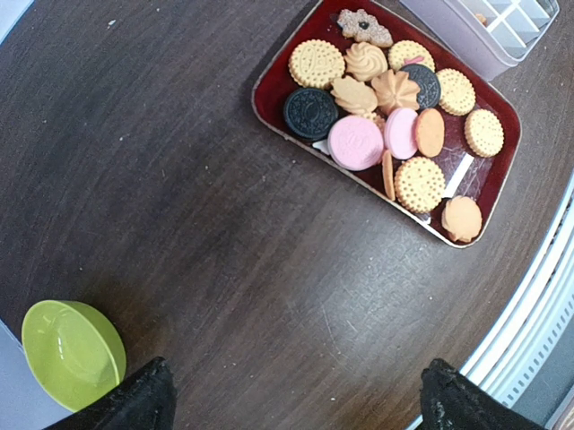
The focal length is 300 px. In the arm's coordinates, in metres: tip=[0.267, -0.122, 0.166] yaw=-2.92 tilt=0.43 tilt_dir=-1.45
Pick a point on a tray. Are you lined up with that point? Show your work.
Tray: at (473, 176)
Where the gripper would land: (289, 286)
Gap right in the image ≈ 0.177 m
Gap up in the image ≈ 0.099 m
Image right, in the arm's axes = (cos(yaw), sin(yaw)) = (cos(-2.92), sin(-2.92)) = (-0.976, -0.220)
Image up, in the arm's axes = (-sin(yaw), cos(yaw)) = (0.220, -0.976)
Move = gap right · image right + gap up · image up = 0.177 · (-0.976, -0.220) + 0.099 · (0.220, -0.976) = (-0.151, -0.136) m
Goal = tip + move = (0.267, -0.122) + (-0.151, -0.136) = (0.116, -0.258) m
Distance to move = √((-0.151)² + (-0.136)²) = 0.203 m
Lined up (within 0.02 m)? 0.203 ≥ 0.02, so no
